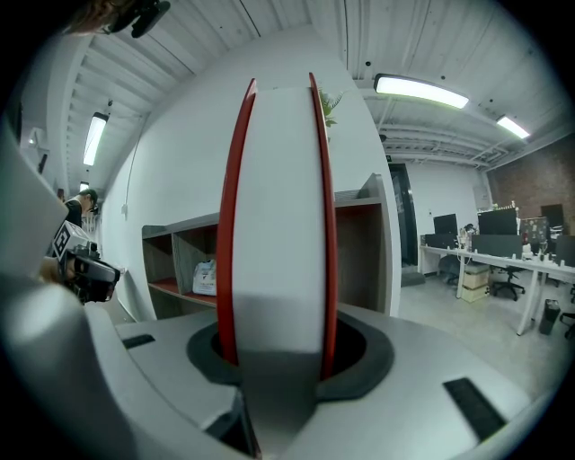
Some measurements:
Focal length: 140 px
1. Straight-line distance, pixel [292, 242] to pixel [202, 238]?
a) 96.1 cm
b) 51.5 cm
b)
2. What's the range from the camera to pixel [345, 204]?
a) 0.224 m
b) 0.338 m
a)
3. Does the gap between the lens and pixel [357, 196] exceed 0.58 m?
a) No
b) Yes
a)
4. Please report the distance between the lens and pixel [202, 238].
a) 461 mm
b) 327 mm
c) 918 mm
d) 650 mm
a)
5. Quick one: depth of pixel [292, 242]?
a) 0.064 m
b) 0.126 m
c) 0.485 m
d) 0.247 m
a)
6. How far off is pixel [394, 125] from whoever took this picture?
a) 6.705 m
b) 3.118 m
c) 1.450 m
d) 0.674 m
c)
